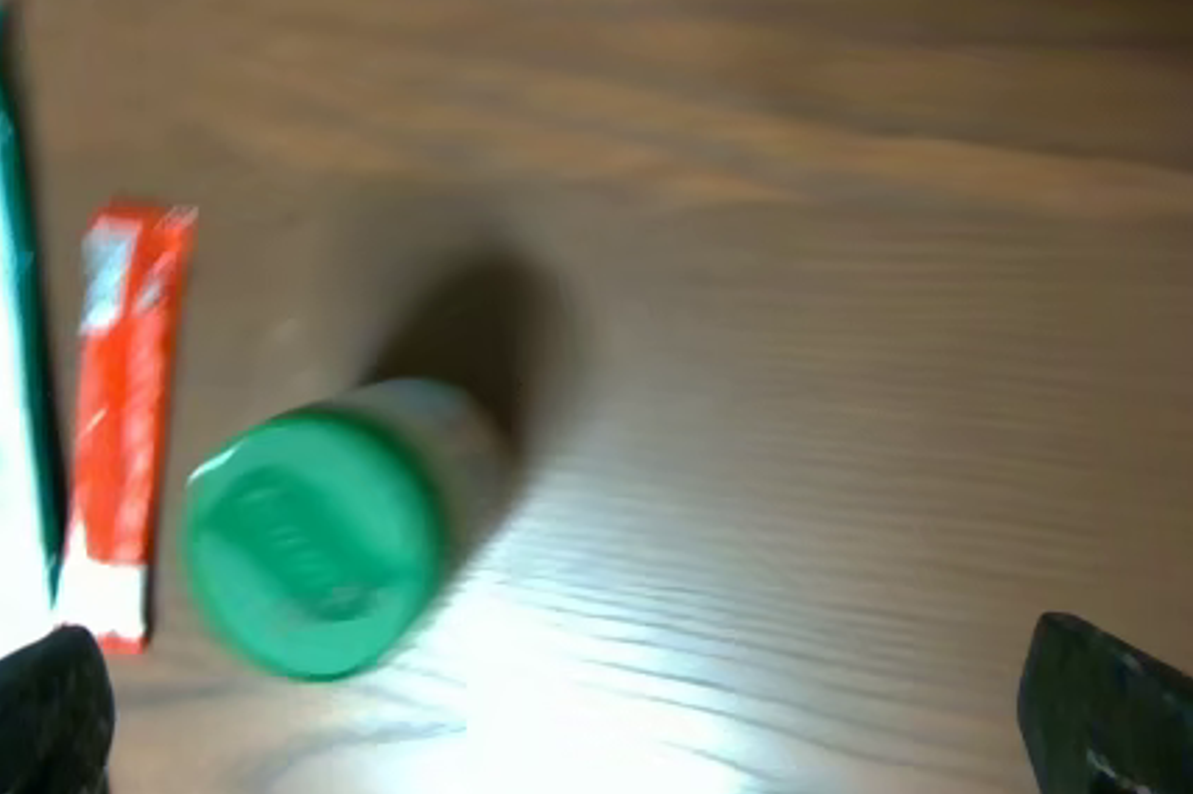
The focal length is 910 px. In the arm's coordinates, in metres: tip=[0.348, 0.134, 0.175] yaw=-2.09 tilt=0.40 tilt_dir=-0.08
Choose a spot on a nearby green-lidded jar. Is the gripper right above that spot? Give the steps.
Nearby green-lidded jar: at (325, 535)
Where the gripper would land: (660, 445)
Error right in the image ≈ -0.073 m
Error up in the image ≈ -0.012 m
Image right, in the arm's axes = (cos(yaw), sin(yaw)) = (cos(-2.09), sin(-2.09)) = (-0.496, -0.868)
Image up, in the arm's axes = (-sin(yaw), cos(yaw)) = (0.868, -0.496)
Move = error right × image right + error up × image up = -0.073 × (-0.496, -0.868) + (-0.012) × (0.868, -0.496) = (0.026, 0.069) m
Goal = tip + move = (0.348, 0.134) + (0.026, 0.069) = (0.374, 0.203) m
Length of the move = √(0.026² + 0.069²) = 0.074 m
Lined up (within 0.02 m)? 0.074 ≥ 0.02, so no
